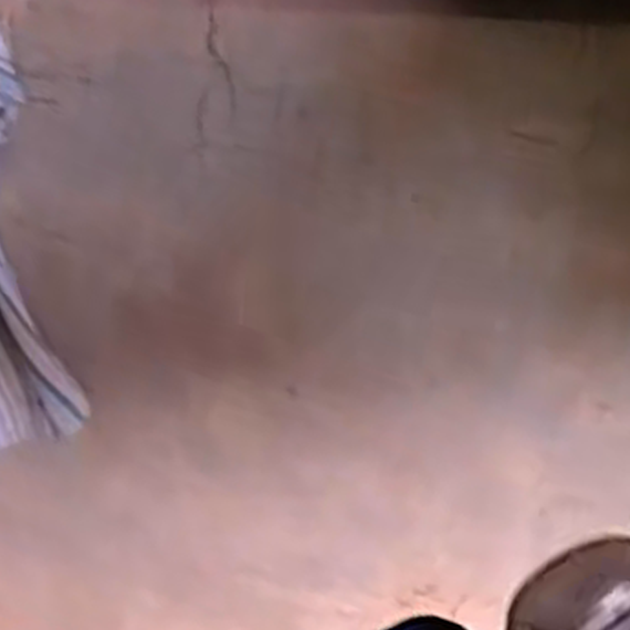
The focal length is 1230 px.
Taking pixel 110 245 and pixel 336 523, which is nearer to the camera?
pixel 110 245

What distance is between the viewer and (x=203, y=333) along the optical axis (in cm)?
80.7

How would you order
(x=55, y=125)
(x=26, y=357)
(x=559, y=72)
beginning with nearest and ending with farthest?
(x=559, y=72), (x=55, y=125), (x=26, y=357)

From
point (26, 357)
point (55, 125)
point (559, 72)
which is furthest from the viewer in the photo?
point (26, 357)

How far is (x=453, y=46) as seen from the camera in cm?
66.4

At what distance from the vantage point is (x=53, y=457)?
2.963 ft

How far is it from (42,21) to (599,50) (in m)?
0.299

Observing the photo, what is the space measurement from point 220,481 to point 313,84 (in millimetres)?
309

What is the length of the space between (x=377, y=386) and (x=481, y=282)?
10.3cm

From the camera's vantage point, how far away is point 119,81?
705 millimetres

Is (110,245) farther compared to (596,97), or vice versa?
(110,245)

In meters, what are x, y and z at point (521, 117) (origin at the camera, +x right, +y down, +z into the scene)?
(0.105, -0.101, 0.676)

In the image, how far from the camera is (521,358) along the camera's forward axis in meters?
0.763

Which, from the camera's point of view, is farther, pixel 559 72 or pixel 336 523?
pixel 336 523

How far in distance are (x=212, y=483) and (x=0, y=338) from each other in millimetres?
188

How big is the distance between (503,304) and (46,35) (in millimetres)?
304

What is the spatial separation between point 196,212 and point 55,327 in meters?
0.146

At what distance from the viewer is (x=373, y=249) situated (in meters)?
0.744

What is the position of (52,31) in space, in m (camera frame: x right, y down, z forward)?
(-0.149, -0.159, 0.705)

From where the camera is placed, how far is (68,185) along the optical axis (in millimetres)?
757

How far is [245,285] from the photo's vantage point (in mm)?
776

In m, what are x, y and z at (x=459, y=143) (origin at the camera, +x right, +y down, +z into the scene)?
(0.075, -0.090, 0.691)

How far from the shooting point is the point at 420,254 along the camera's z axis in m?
0.739
